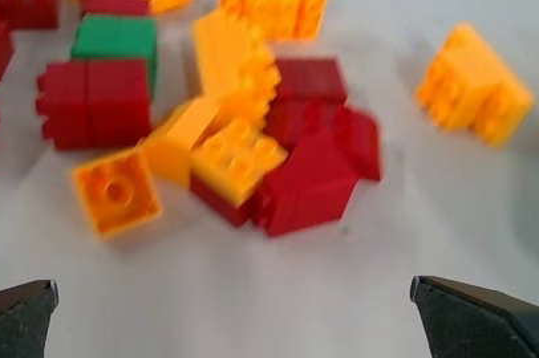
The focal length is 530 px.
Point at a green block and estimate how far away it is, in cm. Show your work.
Pixel: (104, 35)
Opposite edges: (81, 23), (157, 58)
Size in the image = √((157 - 81)² + (58 - 23)²) = 84 px
Real size ≈ 4.2 cm
Distance from the camera = focal length · real size / size in the image = 530 · 4.2 / 84 = 26.5 cm
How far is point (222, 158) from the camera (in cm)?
22.3
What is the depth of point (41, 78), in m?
0.241
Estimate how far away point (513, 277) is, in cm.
23.0
